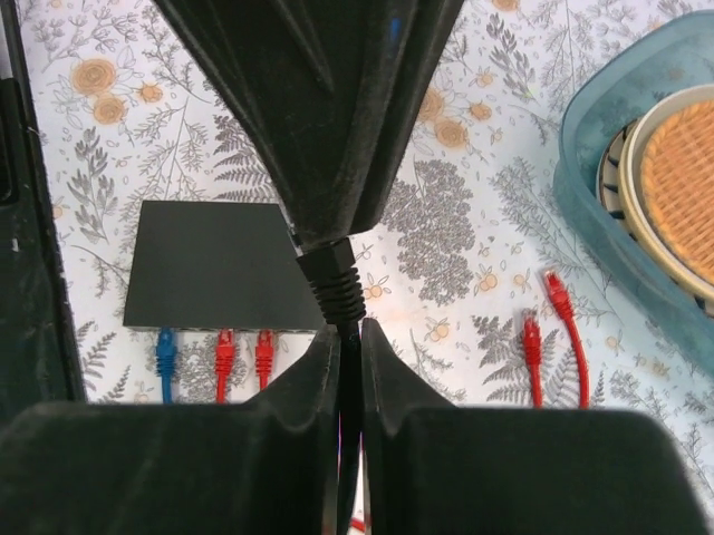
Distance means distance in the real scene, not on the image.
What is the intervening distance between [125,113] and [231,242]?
172 mm

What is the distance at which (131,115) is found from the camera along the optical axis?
38.9cm

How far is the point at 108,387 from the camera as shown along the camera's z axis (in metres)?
0.323

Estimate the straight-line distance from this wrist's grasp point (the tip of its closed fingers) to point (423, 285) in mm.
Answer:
216

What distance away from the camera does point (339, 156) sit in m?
0.095

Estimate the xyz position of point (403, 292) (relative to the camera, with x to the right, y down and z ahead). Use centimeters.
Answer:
(3.7, 1.6, 35.5)

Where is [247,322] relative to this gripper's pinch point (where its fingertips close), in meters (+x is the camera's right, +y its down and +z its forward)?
(-0.079, 0.017, 0.169)

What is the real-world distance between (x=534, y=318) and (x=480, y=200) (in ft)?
0.363

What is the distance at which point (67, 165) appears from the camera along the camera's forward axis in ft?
1.219

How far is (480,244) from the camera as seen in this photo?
37.1 cm

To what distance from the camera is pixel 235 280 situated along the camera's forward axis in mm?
327

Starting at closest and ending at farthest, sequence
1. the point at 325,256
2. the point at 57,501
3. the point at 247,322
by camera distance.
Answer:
the point at 57,501 < the point at 325,256 < the point at 247,322

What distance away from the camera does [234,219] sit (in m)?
0.340

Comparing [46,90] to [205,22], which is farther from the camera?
[46,90]

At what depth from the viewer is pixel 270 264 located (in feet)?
1.088

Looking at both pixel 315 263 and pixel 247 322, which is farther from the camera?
pixel 247 322

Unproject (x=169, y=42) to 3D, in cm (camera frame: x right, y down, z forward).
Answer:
(-18.0, -21.9, 41.3)

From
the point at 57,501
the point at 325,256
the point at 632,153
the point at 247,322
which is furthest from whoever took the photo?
the point at 632,153

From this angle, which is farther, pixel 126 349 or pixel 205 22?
pixel 126 349

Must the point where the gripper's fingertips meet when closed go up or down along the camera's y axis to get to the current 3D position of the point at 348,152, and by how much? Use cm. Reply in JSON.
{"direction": "up", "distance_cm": 4.5}

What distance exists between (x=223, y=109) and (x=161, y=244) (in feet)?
0.471

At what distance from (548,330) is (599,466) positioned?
351mm

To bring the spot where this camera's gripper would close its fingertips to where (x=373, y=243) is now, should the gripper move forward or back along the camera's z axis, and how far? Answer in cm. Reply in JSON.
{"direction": "forward", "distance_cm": 21.7}

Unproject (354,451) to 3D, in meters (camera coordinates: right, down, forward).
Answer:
(-0.001, 0.048, 0.116)

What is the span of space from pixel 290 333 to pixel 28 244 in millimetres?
228

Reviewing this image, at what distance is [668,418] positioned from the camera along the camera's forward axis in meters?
0.338

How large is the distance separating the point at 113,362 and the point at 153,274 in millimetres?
74
